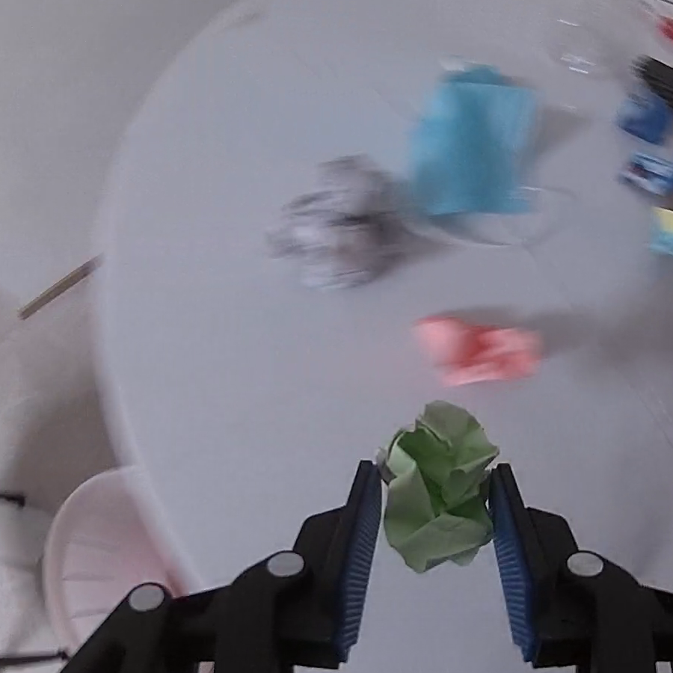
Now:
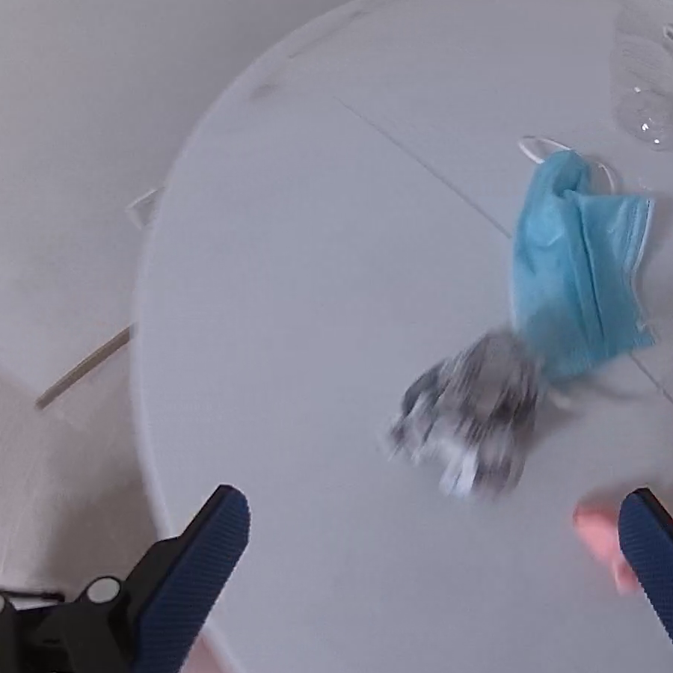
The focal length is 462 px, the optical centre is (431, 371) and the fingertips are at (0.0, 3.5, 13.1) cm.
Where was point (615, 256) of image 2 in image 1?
[498, 135]
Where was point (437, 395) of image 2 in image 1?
[309, 201]
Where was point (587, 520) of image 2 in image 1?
[429, 325]
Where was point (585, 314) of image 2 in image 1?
[459, 172]
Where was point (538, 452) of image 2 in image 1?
[404, 270]
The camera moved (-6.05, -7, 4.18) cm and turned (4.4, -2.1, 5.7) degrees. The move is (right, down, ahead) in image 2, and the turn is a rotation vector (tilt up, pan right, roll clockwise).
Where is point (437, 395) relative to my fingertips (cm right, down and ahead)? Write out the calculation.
Same point in image 1: (309, 201)
Lens distortion: too large to triangulate
Depth by eye ~ 18.0 cm
Right of the camera = (x - centre x) * depth / focal length = (437 - 431) * 18.0 / 462 = 0.2 cm
Down from the camera = (y - centre y) * depth / focal length = (395 - 371) * 18.0 / 462 = 0.9 cm
Offset = (right, down, depth) - fingertips = (0.2, 0.9, 18.0) - (0.0, 3.5, 13.1) = (0.2, -2.6, 4.9) cm
Between the fingers? no
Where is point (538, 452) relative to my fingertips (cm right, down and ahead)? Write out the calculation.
Same point in image 1: (404, 270)
Lens distortion: small
Corrected for the turn = (404, 270) rotated by (-4.4, 2.1, -5.7) degrees = (413, 309)
Parallax in y = 309 - 452 = -143 px
Pixels from centre = 309 - 371 = -62 px
Depth = (focal length * move down - pixels from centre * move ahead) / parallax = (462 * (-7) - (-62) * 4.18) / (-143) = (-3234 - (-259.16)) / (-143) = -2974.84 / (-143) = 20.8 cm
Right of the camera ~ 4.9 cm
Down from the camera ~ 3.8 cm
Offset = (right, down, depth) - fingertips = (4.9, 3.8, 20.8) - (0.0, 3.5, 13.1) = (4.9, 0.3, 7.7) cm
Between the fingers? no
